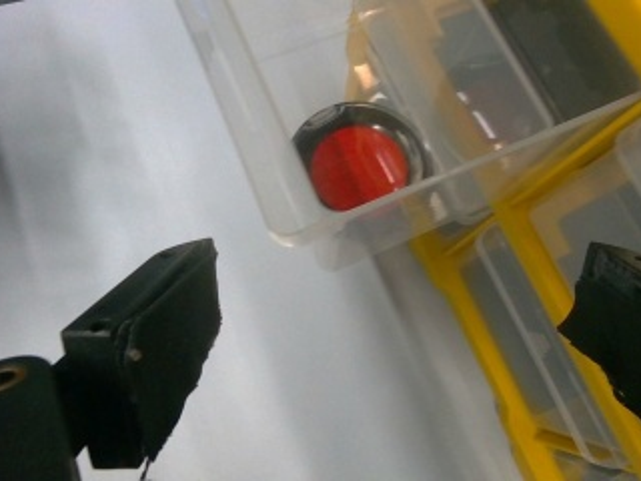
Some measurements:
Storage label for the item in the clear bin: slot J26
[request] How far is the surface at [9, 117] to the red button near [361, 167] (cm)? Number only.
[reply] 27.5
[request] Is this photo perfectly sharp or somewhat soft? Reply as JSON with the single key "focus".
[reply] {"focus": "somewhat soft"}
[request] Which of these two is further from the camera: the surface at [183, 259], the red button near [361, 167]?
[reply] red button near [361, 167]
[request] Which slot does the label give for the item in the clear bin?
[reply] The label says it goes in slot J26.
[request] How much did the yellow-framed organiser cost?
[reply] Can't tell from the photo
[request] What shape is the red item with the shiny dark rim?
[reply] Round
